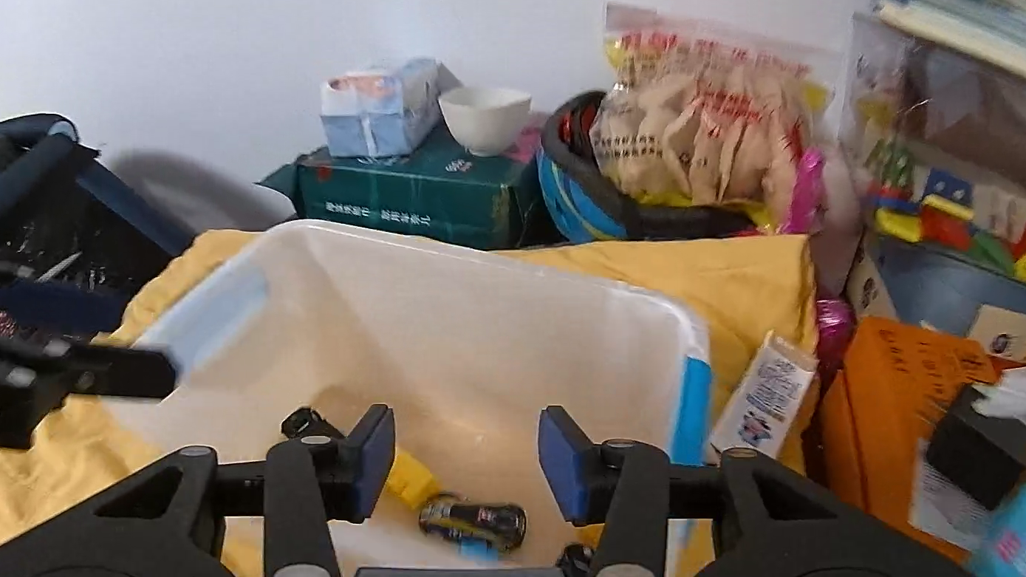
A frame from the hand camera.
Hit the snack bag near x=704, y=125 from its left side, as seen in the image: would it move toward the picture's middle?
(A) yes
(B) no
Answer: B
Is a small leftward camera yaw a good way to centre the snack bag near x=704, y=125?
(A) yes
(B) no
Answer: B
